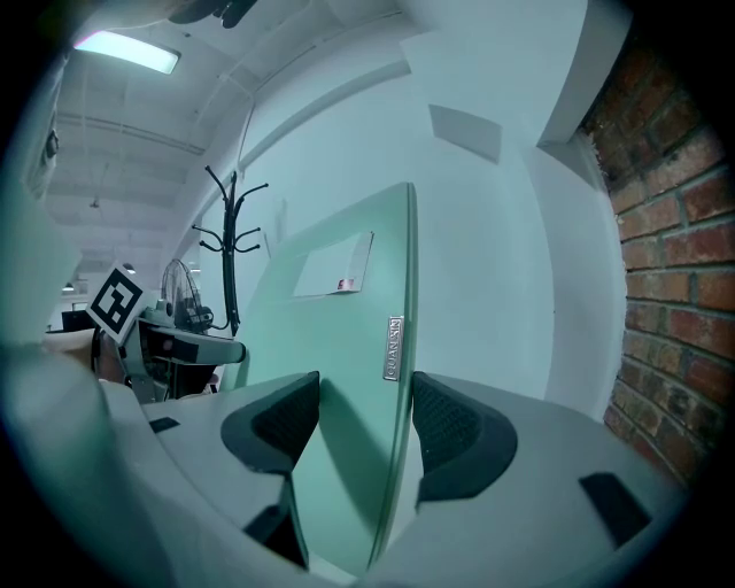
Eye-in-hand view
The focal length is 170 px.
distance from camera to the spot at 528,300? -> 362 mm
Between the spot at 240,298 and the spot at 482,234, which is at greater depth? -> the spot at 240,298
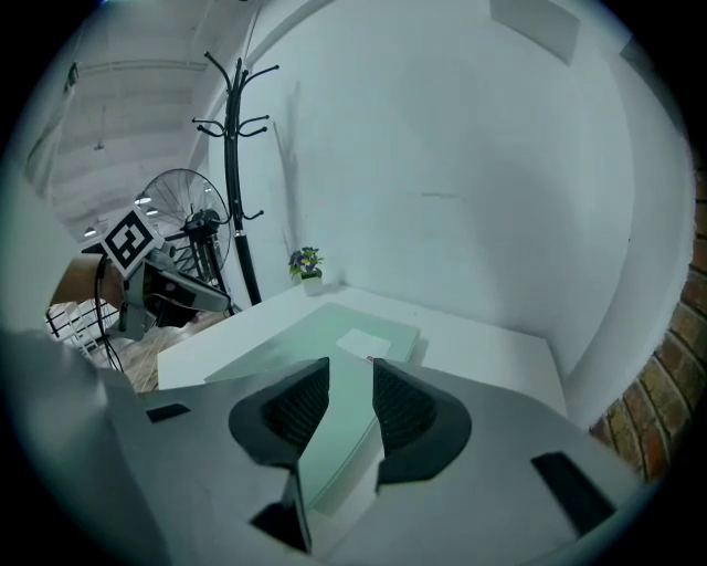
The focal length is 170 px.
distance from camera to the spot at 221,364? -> 274 mm
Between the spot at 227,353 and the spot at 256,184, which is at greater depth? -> the spot at 256,184
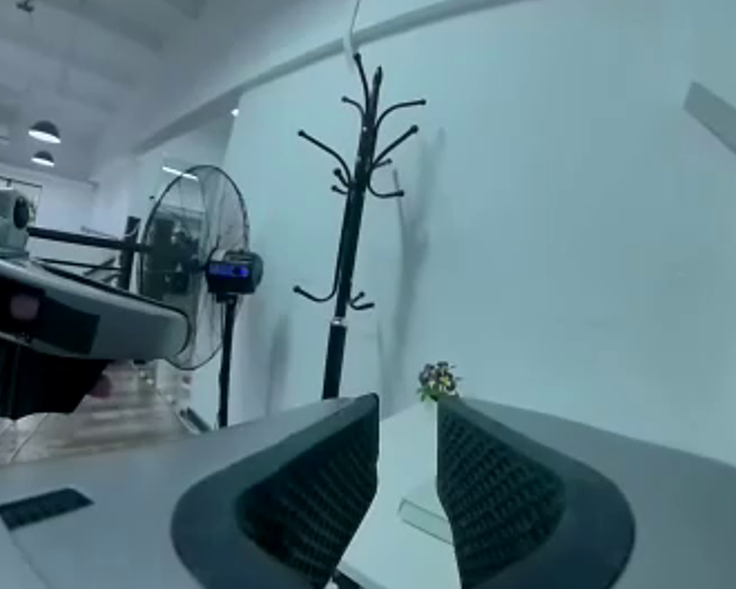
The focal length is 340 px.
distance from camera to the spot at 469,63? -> 923 mm
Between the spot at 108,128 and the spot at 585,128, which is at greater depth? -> the spot at 108,128
